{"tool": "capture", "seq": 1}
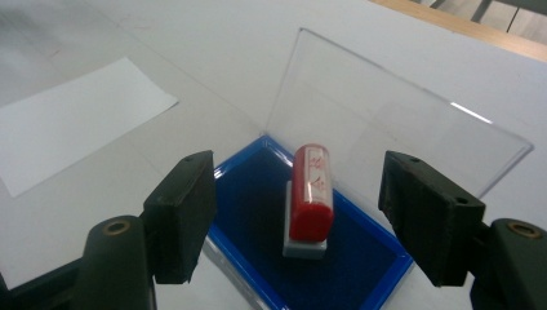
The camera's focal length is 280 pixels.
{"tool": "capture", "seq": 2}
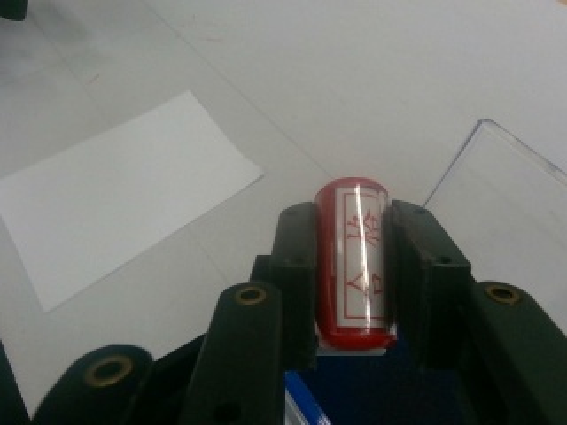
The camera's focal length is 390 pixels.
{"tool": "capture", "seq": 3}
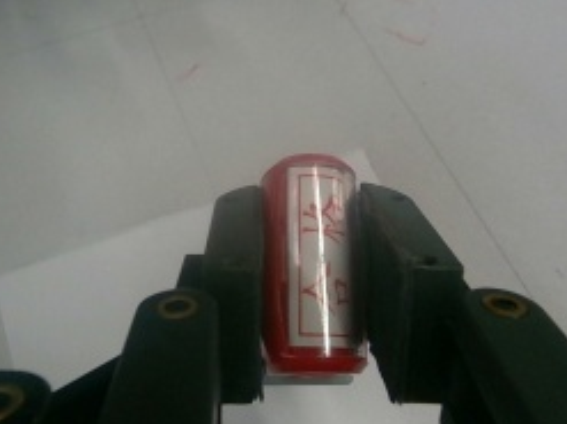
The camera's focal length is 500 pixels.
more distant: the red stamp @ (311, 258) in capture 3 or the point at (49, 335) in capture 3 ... The point at (49, 335) in capture 3
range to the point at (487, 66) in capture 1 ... 317 mm
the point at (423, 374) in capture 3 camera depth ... 75 mm
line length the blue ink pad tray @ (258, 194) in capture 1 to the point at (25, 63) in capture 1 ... 306 mm
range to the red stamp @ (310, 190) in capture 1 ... 136 mm
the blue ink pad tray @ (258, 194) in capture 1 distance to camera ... 191 mm
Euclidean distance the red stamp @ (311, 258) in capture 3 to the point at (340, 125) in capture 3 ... 133 mm
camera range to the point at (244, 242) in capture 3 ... 81 mm
